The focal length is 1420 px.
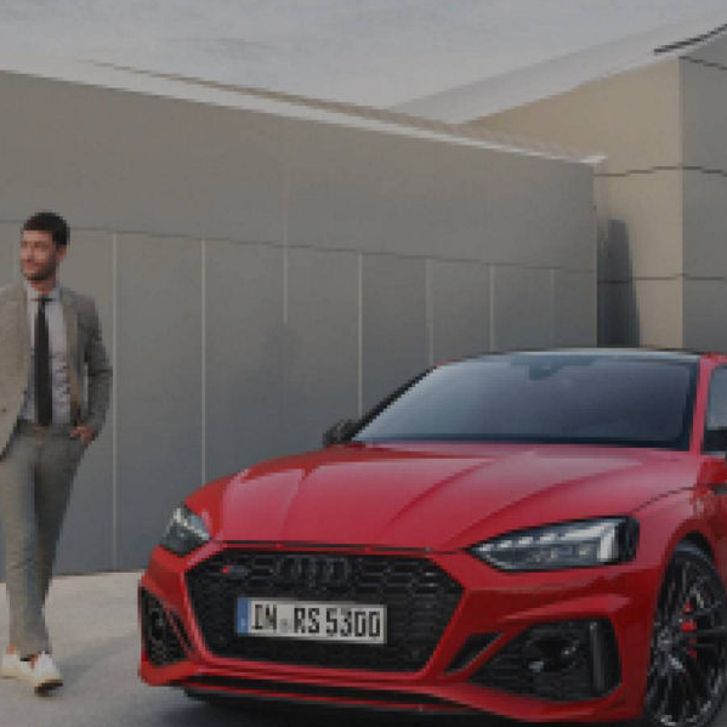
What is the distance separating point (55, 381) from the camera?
6.35 metres

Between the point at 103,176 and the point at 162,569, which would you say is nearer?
the point at 162,569

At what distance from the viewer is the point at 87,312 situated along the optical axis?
21.6 ft

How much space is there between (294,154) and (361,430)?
20.9 feet

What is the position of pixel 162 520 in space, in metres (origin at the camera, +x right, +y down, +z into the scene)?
(-1.61, 1.26, 11.37)

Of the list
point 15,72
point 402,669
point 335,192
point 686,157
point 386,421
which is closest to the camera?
point 402,669

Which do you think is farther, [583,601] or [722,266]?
[722,266]

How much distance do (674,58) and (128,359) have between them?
919 cm

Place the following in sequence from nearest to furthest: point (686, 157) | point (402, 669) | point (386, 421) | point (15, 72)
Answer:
point (402, 669)
point (386, 421)
point (15, 72)
point (686, 157)

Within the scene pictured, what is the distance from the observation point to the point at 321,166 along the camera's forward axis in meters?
12.6

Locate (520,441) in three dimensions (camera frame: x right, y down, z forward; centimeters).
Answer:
(64, 32, 578)

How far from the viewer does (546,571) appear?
4.62 meters

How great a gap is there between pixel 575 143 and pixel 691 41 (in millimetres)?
2782

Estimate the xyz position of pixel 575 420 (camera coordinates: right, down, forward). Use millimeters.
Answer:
(894, 240, 5915)

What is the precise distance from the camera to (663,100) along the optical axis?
17.4 m

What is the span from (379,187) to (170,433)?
3.18 metres

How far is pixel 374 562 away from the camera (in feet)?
15.3

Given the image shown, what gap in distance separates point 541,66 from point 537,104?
768 centimetres

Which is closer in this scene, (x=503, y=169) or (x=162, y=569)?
(x=162, y=569)

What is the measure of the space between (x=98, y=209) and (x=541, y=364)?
18.2 ft

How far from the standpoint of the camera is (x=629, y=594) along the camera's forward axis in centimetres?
468

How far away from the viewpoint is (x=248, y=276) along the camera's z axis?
39.4ft

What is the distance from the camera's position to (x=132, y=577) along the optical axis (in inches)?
421
